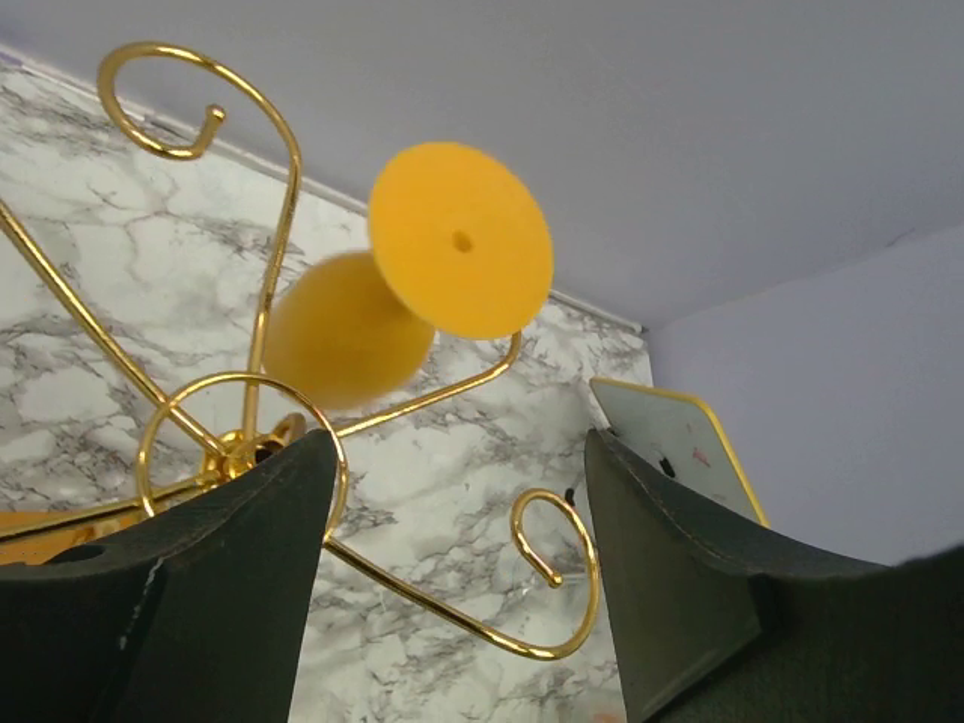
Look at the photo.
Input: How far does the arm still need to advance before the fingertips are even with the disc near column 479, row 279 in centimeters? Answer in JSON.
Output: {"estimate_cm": 7}
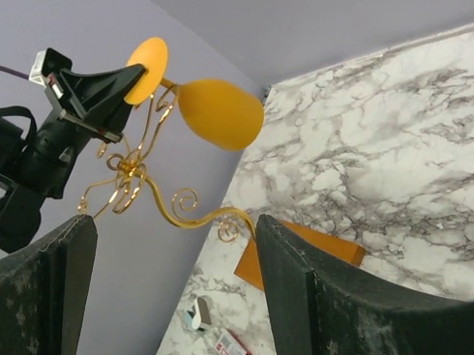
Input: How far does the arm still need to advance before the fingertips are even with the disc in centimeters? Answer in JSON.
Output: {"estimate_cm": 27}
